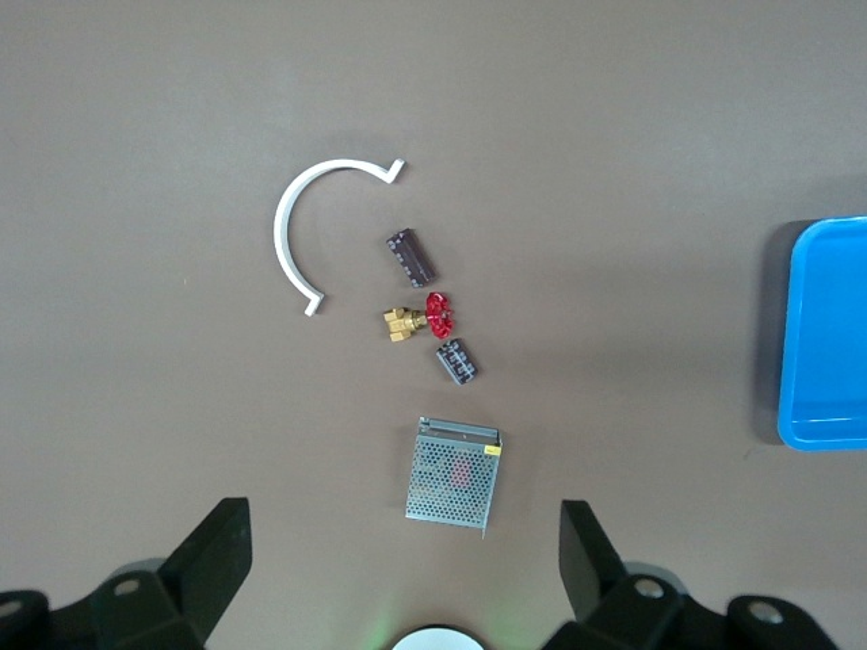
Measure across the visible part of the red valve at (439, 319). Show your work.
Actual size ≈ 4.9 cm
Edges: (439, 293), (439, 337)
Size in pixels = 337 - 293 = 44 px
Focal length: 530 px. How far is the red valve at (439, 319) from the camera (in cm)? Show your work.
Distance = focal length × actual size / size in pixels = 530 × 4.9 / 44 = 59.0 cm
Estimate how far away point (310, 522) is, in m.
0.680
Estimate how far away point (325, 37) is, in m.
0.548
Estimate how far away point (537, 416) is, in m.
0.635
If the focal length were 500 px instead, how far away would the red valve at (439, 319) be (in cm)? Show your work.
Distance = focal length × actual size / size in pixels = 500 × 4.9 / 44 = 55.7 cm
